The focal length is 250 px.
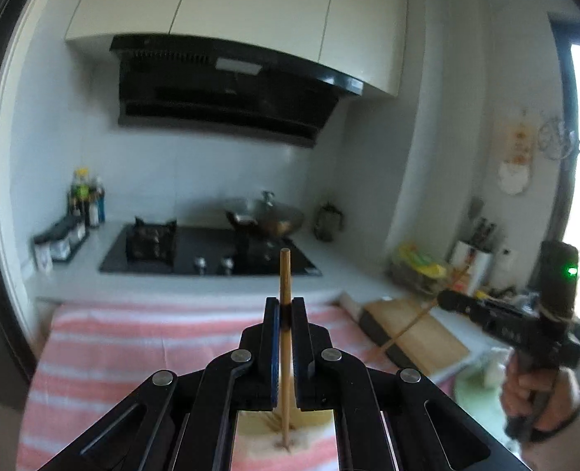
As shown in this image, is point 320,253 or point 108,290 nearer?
point 108,290

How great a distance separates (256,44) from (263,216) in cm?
58.6

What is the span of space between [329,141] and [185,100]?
0.74 metres

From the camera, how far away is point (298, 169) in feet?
4.09

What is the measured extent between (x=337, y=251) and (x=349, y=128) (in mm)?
630

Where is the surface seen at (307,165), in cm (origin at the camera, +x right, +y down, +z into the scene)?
(8.9, -35.3, 125.5)

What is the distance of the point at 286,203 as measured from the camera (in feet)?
4.22

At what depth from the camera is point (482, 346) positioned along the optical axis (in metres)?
0.58

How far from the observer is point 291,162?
1.22 m

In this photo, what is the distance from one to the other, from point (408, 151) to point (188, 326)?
936 millimetres

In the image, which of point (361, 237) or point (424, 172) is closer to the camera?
point (424, 172)

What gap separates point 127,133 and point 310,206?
3.210 feet

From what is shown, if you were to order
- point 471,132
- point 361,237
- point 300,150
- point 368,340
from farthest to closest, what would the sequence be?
point 300,150 → point 361,237 → point 471,132 → point 368,340

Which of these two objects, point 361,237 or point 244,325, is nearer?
point 244,325

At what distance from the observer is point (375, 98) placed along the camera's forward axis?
99.7 centimetres

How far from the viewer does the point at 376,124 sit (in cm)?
101.1

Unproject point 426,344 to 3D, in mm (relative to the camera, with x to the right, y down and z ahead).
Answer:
(365, 288, 564)

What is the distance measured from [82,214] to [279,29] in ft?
3.29

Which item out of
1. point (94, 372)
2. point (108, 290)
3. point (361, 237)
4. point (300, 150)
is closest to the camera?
point (94, 372)

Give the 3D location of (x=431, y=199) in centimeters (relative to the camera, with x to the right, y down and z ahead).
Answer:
(59.0, -15.1, 94.2)

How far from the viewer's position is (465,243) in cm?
78.5

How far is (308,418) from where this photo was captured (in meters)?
0.30

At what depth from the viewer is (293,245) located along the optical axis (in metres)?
1.11
